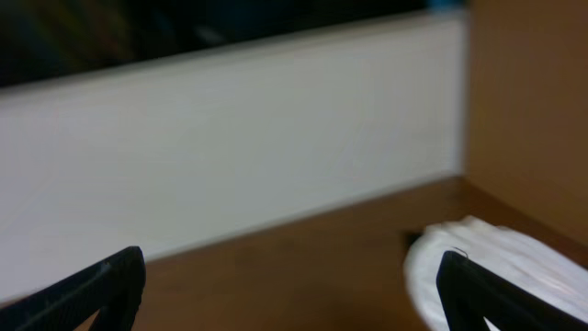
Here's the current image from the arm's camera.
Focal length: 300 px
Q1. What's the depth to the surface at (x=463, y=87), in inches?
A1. That's 25.9 inches.

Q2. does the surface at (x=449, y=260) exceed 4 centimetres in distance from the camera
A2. Yep

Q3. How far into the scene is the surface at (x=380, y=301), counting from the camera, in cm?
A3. Estimated at 44.5 centimetres.

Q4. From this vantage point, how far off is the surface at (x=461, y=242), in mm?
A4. That's 498 millimetres.

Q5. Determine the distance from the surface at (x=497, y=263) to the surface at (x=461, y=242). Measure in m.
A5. Straight line: 0.062 metres.

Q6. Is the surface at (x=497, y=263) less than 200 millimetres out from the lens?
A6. Nope

